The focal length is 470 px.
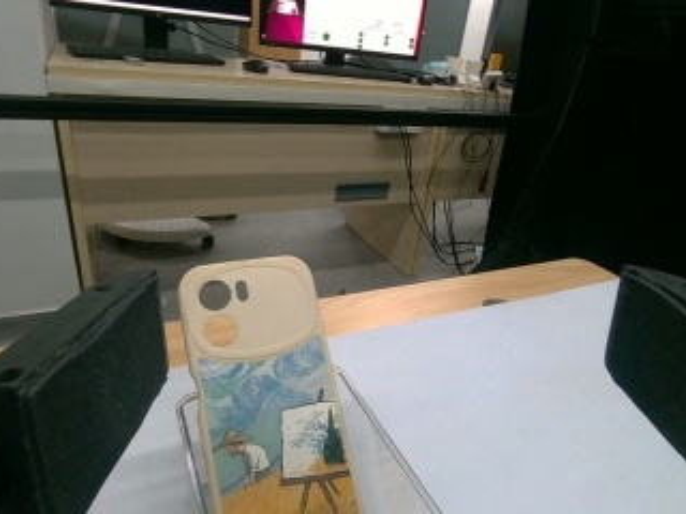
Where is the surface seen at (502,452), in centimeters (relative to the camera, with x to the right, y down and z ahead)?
(11.6, 14.3, 33.9)

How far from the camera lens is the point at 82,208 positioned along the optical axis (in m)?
1.28

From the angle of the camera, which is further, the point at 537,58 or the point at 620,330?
the point at 537,58

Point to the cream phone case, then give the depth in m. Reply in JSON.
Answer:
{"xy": [264, 395], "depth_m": 0.258}

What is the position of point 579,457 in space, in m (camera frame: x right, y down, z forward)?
(0.175, 0.148, 0.343)

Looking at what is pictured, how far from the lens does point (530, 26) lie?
134.4cm

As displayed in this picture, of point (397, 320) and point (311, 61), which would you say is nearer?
point (397, 320)

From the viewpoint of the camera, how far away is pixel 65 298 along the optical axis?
4.410 ft

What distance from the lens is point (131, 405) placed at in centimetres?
7.7

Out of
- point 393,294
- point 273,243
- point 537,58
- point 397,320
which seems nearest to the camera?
point 397,320

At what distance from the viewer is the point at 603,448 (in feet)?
1.16

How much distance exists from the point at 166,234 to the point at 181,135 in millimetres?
628

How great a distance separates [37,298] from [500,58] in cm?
184.5

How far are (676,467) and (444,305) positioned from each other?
267 mm

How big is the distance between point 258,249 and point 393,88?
0.88 meters

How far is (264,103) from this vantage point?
3.493 ft

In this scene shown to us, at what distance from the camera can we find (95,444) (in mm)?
67

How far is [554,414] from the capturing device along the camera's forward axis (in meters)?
0.38
